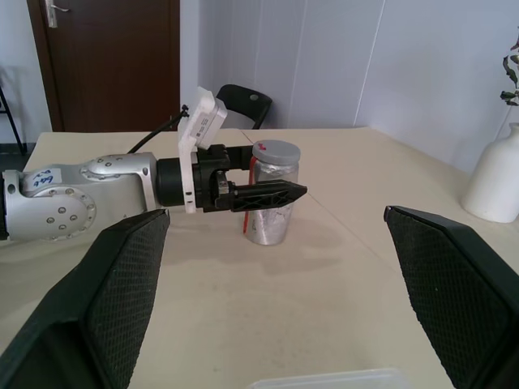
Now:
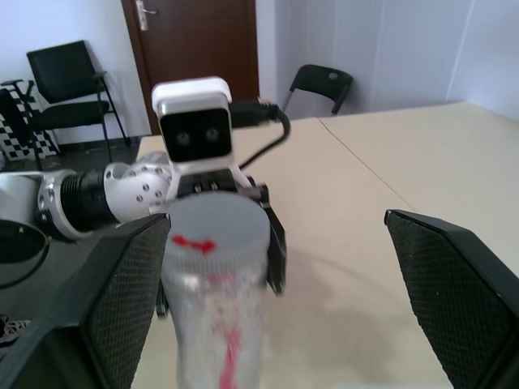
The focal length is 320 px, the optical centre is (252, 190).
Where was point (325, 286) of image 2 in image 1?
[248, 288]
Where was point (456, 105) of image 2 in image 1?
[362, 129]
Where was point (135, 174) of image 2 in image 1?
moved
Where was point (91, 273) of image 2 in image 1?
on the gripper
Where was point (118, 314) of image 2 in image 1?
on the gripper
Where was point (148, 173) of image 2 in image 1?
moved
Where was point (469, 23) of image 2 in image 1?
[372, 59]
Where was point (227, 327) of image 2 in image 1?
hidden
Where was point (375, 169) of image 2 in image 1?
hidden
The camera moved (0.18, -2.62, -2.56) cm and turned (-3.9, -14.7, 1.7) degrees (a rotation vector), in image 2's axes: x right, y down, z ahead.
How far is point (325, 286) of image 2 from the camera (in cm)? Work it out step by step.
Match in image 1: (248, 288)
Lens distortion: small
With the camera's turn undone = (248, 288) rotated by (3.9, 14.7, -1.7) degrees = (334, 266)
Shift in y = 266 − 286 = -20 px
Pixels from centre = 266 − 190 = 76 px
Depth = (focal length × move down − pixels from centre × move ahead) / shift = (320 × (-2.62) − 76 × (-2.56)) / (-20) = (-838.4 − (-194.56)) / (-20) = -643.84 / (-20) = 32.2 cm
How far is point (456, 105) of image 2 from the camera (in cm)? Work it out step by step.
Match in image 1: (362, 129)
Lens distortion: small
With the camera's turn undone = (362, 129) rotated by (3.9, 14.7, -1.7) degrees = (466, 91)
Shift in y = 91 − 105 = -14 px
Pixels from centre = 91 − 190 = -99 px
Depth = (focal length × move down − pixels from centre × move ahead) / shift = (320 × (-2.62) − (-99) × (-2.56)) / (-14) = (-838.4 − 253.44) / (-14) = -1091.84 / (-14) = 78.0 cm
